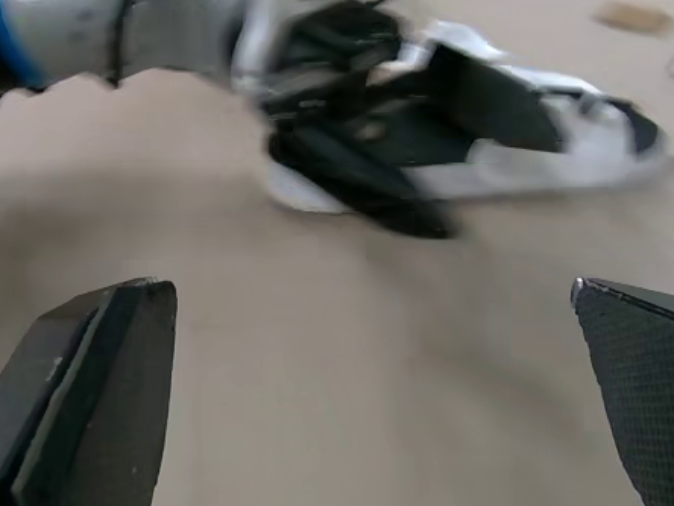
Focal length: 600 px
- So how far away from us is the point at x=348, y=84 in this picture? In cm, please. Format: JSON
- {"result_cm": 24.1}
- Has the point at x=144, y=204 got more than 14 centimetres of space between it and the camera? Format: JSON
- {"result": true}
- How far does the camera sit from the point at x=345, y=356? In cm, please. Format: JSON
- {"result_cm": 25.0}
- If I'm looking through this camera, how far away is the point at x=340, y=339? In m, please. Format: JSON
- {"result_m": 0.258}
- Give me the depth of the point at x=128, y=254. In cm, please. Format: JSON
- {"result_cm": 29.6}
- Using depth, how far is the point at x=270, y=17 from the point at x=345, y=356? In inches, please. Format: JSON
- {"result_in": 5.6}
